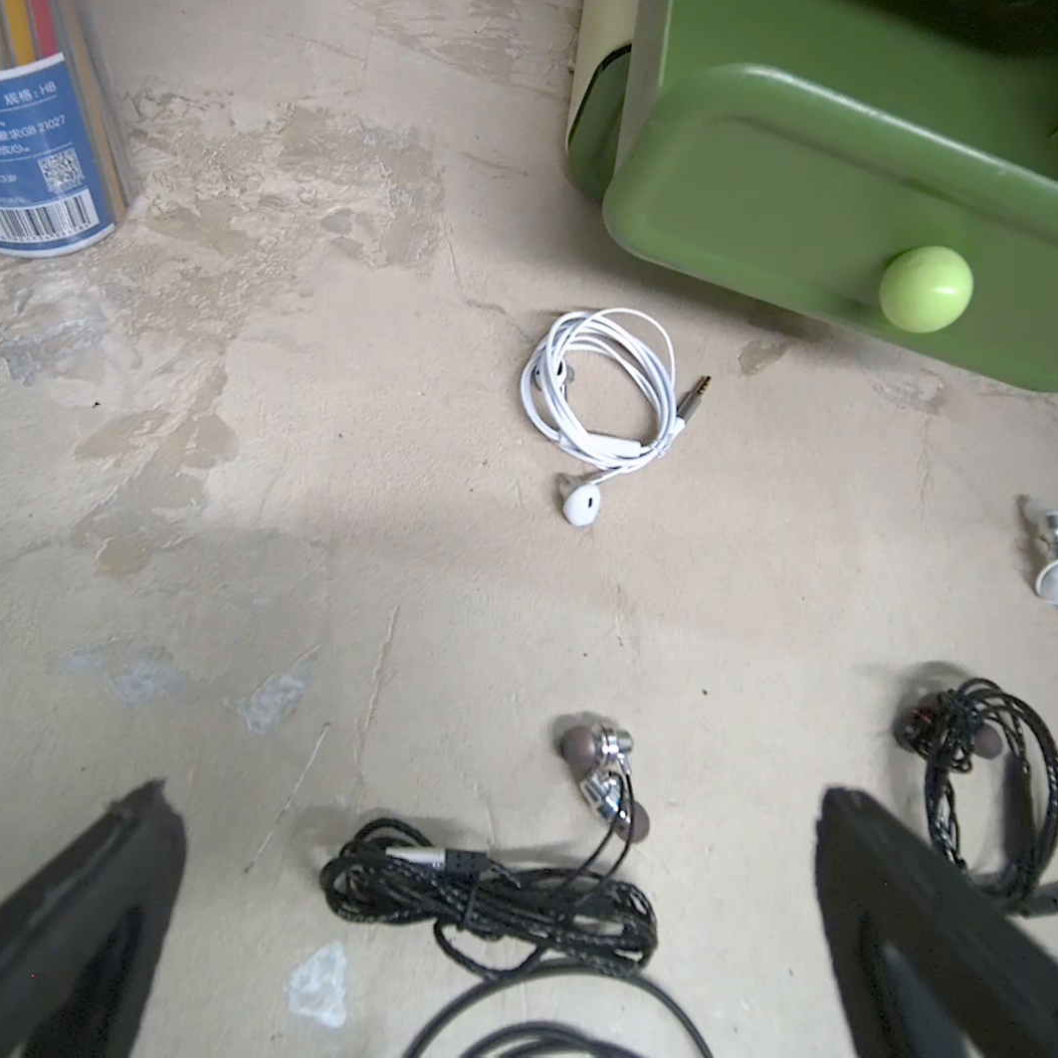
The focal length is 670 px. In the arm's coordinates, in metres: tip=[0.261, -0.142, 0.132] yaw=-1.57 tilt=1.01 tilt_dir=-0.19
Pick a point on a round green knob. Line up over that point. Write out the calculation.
Round green knob: at (925, 280)
Spot straight below the gripper: (397, 833)
Gap right in the picture ≈ 0.128 m
Gap up in the picture ≈ 0.130 m
Picture right, in the arm's axes = (cos(yaw), sin(yaw)) = (cos(-1.57), sin(-1.57)) = (0.001, -1.000)
Picture up, in the arm's axes = (-sin(yaw), cos(yaw)) = (1.000, 0.001)
Move = gap right × picture right + gap up × picture up = 0.128 × (0.001, -1.000) + 0.130 × (1.000, 0.001) = (0.130, -0.128) m
Goal = tip + move = (0.261, -0.142) + (0.130, -0.128) = (0.391, -0.270) m
Length of the move = √(0.130² + (-0.128)²) = 0.182 m
Already lined up (within 0.02 m)? 0.182 ≥ 0.02, so no
